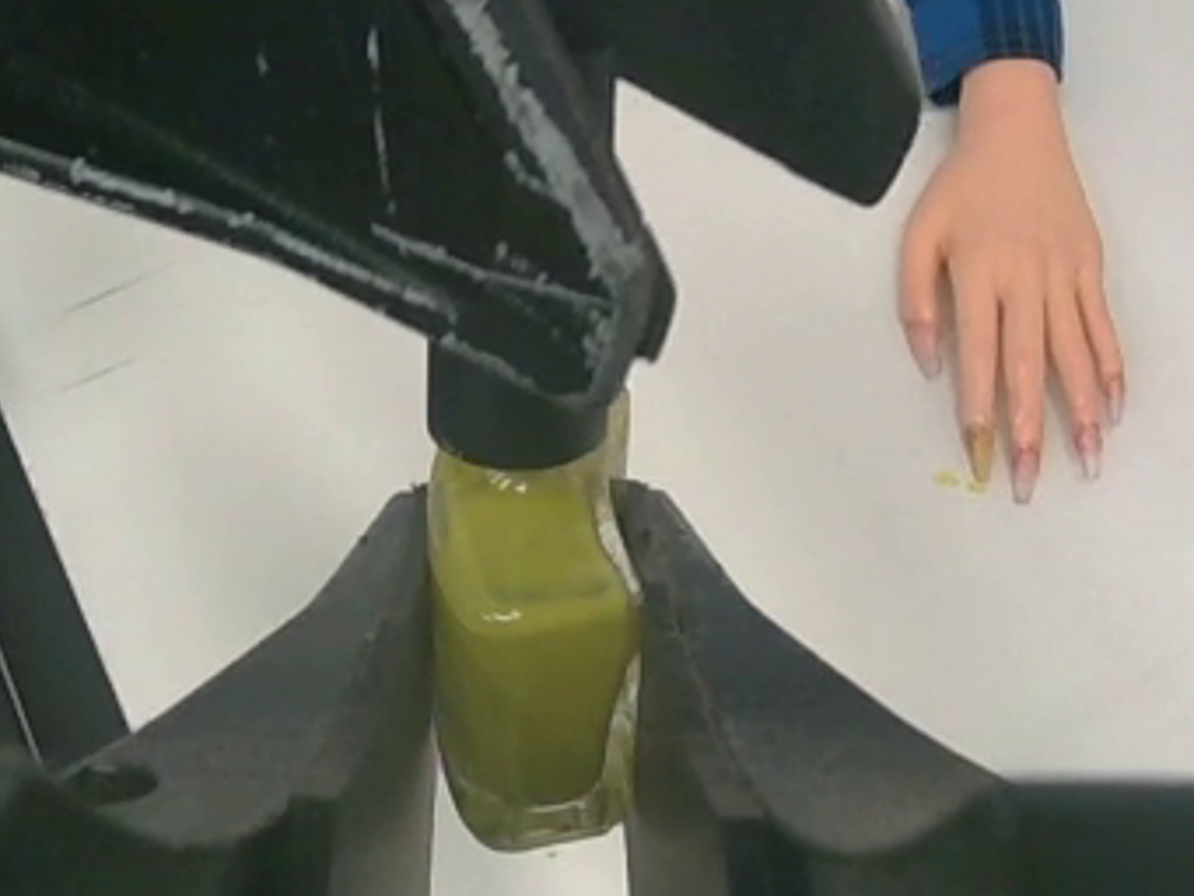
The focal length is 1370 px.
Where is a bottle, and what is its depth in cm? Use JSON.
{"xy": [533, 593], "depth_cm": 10.9}
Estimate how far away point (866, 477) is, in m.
0.590
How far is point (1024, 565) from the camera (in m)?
0.569
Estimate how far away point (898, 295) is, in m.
0.637
